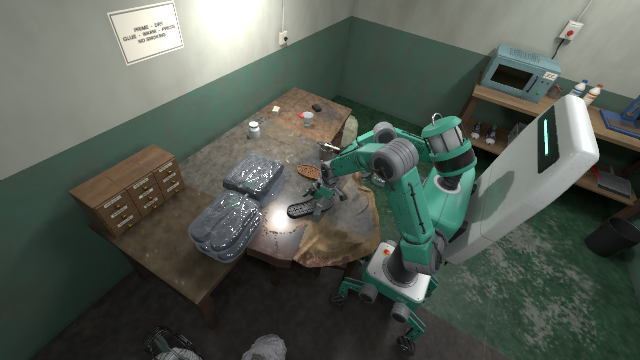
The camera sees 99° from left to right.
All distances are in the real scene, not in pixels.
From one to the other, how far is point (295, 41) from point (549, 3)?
2025mm

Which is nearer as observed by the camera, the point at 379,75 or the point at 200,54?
the point at 200,54

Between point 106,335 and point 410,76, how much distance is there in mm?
3273

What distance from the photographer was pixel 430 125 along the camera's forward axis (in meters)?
0.939

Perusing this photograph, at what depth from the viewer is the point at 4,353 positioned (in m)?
1.230

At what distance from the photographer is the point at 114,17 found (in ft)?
3.447

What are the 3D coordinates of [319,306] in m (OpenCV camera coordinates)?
(-0.003, 0.779, 1.688)

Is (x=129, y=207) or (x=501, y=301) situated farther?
(x=501, y=301)

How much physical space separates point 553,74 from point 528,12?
0.583 meters

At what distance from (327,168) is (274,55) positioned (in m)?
1.390

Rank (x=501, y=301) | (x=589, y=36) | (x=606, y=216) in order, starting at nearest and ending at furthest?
(x=501, y=301) < (x=589, y=36) < (x=606, y=216)

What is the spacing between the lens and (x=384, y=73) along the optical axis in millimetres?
3116

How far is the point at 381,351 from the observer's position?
1557mm

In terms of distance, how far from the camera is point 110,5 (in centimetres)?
102.4

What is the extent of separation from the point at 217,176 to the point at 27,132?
2.524ft

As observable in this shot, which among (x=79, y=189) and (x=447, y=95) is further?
(x=447, y=95)

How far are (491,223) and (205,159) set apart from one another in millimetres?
1498

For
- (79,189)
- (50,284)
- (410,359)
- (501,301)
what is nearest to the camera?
(79,189)

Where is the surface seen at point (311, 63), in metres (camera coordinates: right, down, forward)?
(-0.080, -1.103, 2.594)

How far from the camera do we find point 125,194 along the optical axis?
1186 millimetres

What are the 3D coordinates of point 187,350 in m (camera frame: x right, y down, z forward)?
(-0.693, 0.892, 1.433)

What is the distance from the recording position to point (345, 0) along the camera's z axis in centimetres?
265.6

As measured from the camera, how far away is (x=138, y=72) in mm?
1220
